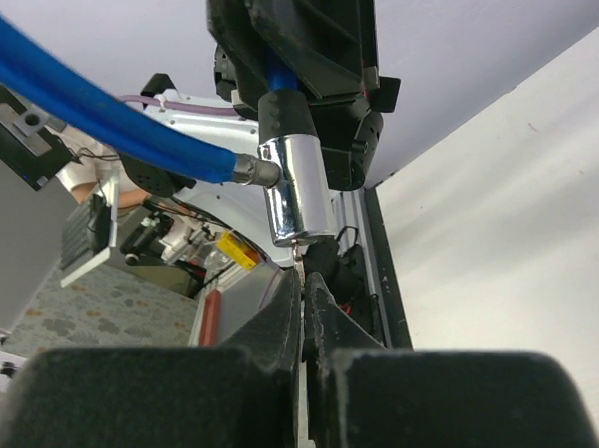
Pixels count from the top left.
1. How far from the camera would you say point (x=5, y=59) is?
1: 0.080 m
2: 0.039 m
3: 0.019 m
1
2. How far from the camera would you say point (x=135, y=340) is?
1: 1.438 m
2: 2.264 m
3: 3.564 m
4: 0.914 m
2
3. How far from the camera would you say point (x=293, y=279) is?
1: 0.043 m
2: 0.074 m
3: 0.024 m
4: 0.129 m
4
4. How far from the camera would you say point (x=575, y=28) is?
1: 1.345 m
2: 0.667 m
2
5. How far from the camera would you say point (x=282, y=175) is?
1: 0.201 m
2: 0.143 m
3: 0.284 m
2
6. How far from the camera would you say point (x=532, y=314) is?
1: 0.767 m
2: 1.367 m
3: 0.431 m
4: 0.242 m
3
